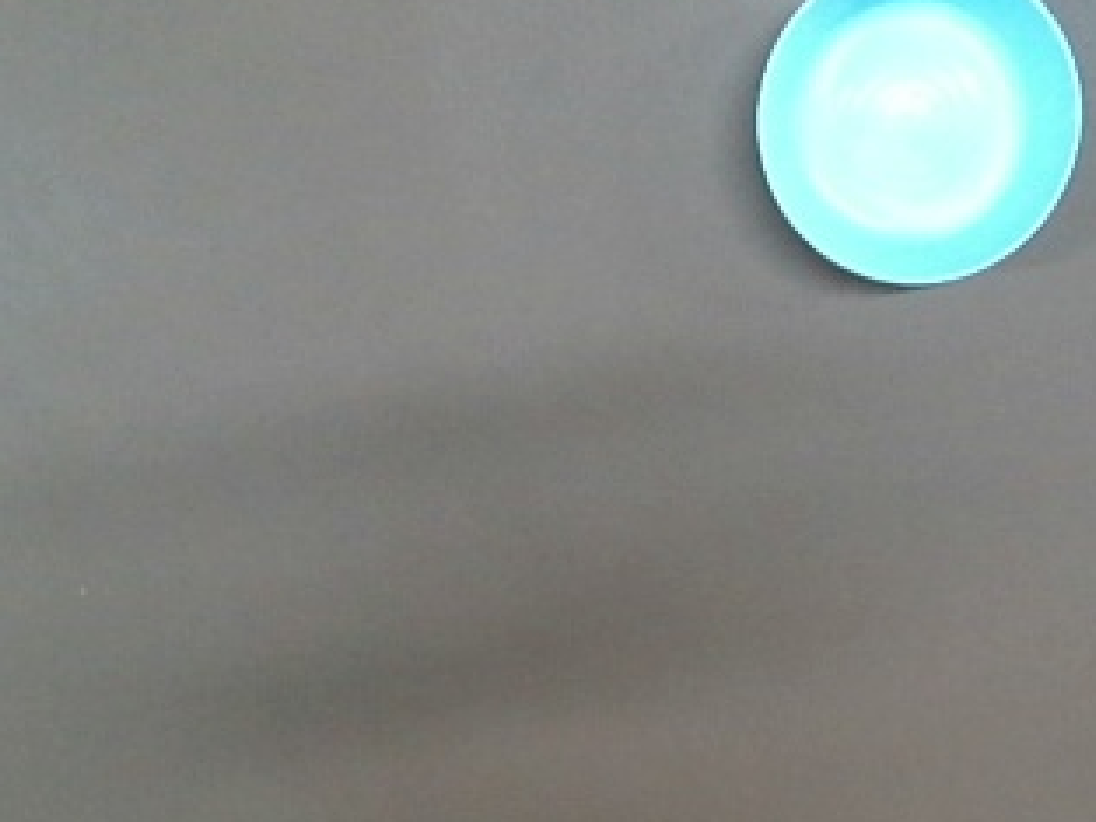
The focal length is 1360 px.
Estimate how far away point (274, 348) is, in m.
0.571
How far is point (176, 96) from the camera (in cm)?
54.6
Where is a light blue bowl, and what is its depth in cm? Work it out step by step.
Pixel: (922, 89)
Edges: (758, 118), (1080, 118)
Size in pixels = 1080 − 758 = 322 px
Real size ≈ 12.3 cm
Depth = focal length × real size ÷ size in pixels = 1360 × 12.3 ÷ 322 = 52.0 cm
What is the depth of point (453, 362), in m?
0.569
